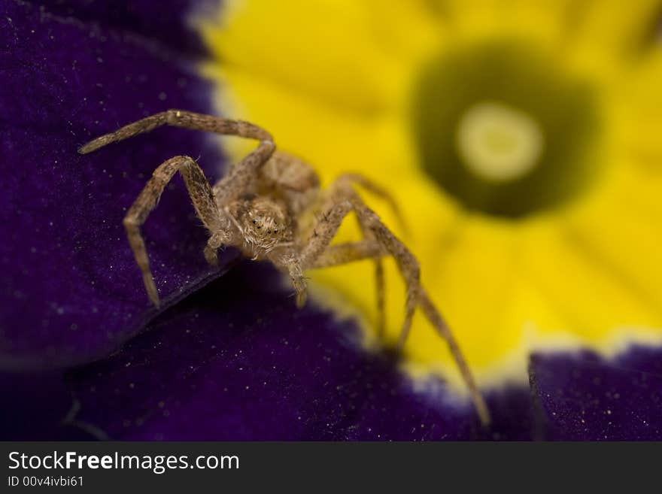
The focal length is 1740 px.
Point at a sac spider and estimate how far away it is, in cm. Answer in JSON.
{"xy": [280, 218], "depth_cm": 4.2}
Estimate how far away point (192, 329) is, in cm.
3.8
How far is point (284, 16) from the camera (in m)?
0.04
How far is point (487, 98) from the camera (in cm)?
4.5
